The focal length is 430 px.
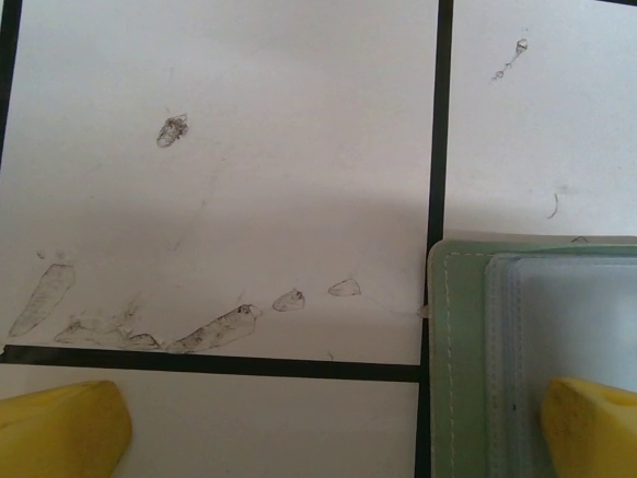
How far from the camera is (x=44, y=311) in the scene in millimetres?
92

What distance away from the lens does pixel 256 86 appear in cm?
10.1

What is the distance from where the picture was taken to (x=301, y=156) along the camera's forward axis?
0.330ft

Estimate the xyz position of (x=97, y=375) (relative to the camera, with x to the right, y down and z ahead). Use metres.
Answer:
(-0.047, 0.029, 0.092)

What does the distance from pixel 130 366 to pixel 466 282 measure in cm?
7.8

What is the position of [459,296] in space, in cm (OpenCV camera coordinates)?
(3.3, 1.4, 10.1)

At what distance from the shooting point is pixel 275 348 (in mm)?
97

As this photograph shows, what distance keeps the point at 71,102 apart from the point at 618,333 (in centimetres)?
13.9

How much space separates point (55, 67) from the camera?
0.096 metres

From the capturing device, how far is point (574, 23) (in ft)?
0.365

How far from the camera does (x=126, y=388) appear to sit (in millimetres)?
93

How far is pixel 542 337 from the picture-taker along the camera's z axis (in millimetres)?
102

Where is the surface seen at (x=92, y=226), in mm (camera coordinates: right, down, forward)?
(-49, -3, 95)

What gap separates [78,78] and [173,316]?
57 mm

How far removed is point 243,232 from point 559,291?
0.252 feet

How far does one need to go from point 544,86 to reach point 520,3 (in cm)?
2.2

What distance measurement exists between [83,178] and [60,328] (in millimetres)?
33

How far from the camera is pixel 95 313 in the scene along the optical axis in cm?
9.3
